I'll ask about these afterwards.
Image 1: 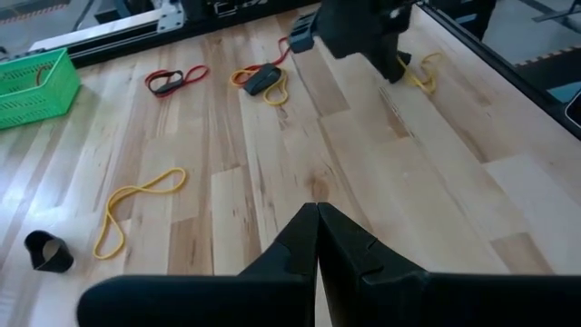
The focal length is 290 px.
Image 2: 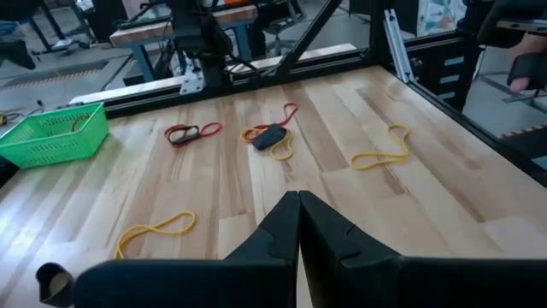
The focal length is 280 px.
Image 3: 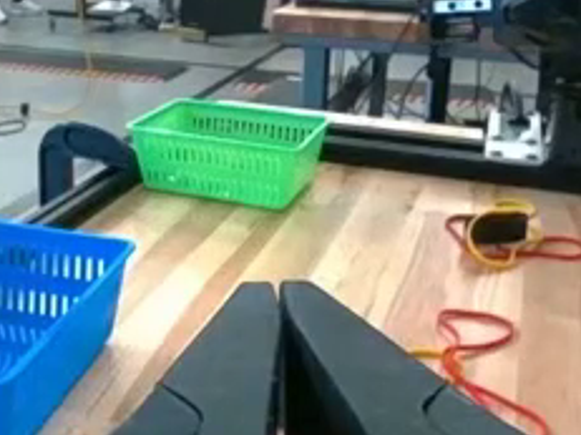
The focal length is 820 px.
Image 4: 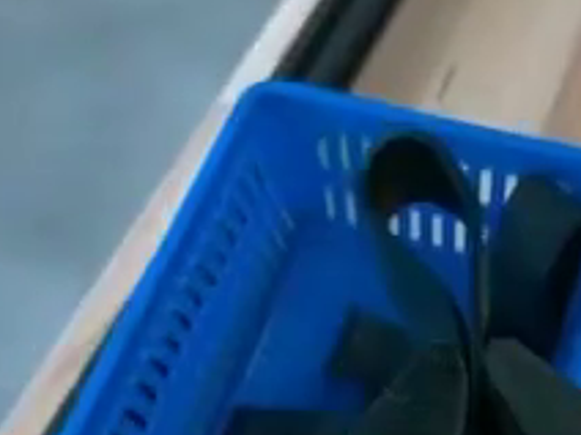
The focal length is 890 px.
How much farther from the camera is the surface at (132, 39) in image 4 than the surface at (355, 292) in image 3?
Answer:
1048 millimeters
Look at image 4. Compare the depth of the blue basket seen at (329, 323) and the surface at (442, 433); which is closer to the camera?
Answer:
the surface at (442, 433)
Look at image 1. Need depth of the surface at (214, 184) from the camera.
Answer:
318 millimeters
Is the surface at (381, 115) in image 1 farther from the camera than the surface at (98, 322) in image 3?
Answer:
no
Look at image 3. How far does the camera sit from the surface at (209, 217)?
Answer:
642 millimeters
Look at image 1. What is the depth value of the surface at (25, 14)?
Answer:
3353 millimeters
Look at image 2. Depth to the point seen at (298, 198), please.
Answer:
96 millimeters
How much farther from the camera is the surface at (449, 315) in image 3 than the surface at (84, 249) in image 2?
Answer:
194 millimeters
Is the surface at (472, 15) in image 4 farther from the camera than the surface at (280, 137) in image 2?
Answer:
no
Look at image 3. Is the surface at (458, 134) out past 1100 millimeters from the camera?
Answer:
no
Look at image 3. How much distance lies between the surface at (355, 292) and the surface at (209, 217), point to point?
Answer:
157 millimeters
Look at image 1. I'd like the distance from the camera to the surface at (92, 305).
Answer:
35 millimeters
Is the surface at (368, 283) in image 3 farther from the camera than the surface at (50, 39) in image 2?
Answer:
no
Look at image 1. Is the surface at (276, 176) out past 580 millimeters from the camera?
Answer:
no
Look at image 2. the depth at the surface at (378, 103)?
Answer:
484 millimeters
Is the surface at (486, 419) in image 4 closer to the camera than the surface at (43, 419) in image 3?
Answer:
yes
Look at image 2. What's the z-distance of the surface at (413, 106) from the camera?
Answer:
459 millimeters
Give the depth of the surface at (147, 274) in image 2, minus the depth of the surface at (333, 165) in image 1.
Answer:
-272 millimeters
